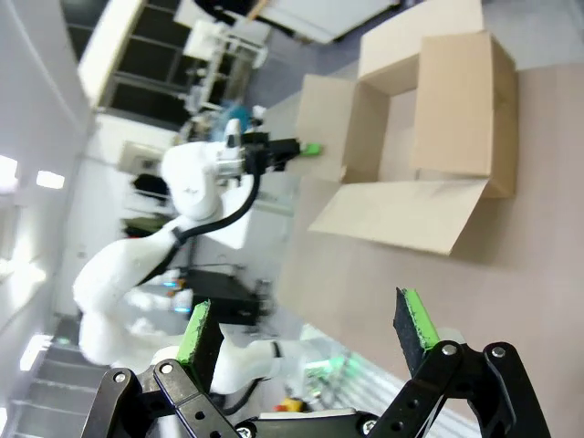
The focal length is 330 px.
When point (36, 297) and point (380, 63) are compared by distance to the camera, the closer is point (380, 63).
Seen from the camera, point (120, 176) lies at a depth of 19.1 feet.
The distance of point (11, 130) from point (120, 176) is about 12.7 feet.
In the depth comparison of point (384, 216) and point (297, 272), the closer one is point (384, 216).
Seen from the camera, point (11, 130) lies at a depth of 6.7 feet.
Point (127, 58) has a depth from the camera of 17.9 feet.
